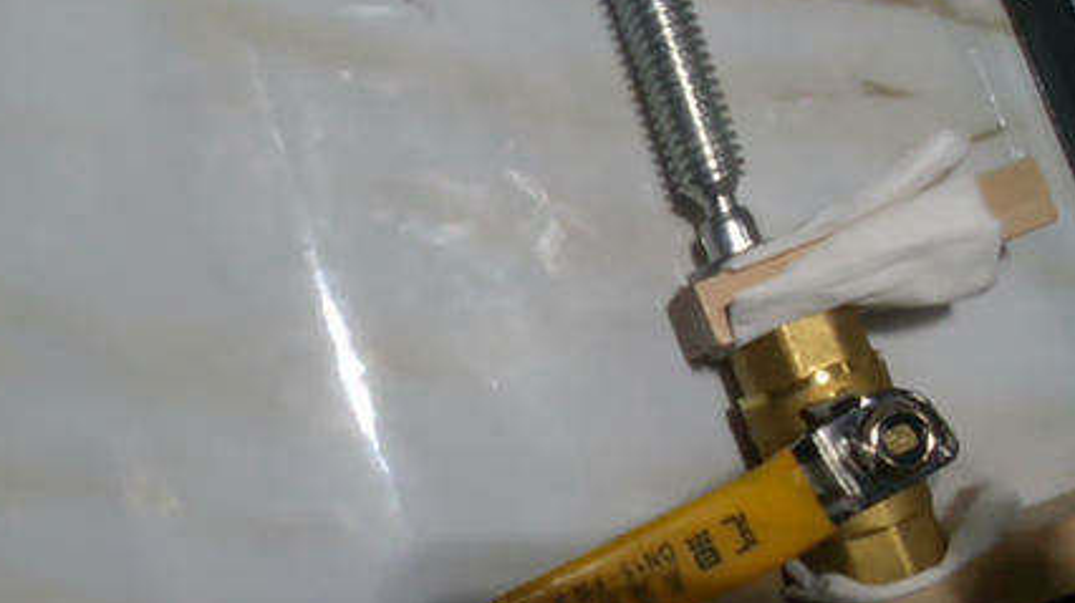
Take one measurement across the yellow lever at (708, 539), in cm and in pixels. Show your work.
Physical span ≈ 1.9 cm
Opposite edges: (690, 506), (736, 587)
Apparent span = sqrt((736 - 690)^2 + (587 - 506)^2) = 93 px
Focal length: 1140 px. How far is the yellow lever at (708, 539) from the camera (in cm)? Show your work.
Distance = focal length * physical span / apparent span = 1140 * 1.9 / 93 = 23.3 cm
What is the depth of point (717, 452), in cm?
26.4
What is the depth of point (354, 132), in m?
0.269
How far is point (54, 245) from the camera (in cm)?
27.0
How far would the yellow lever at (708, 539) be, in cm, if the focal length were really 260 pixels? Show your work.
Distance = focal length * physical span / apparent span = 260 * 1.9 / 93 = 5.3 cm
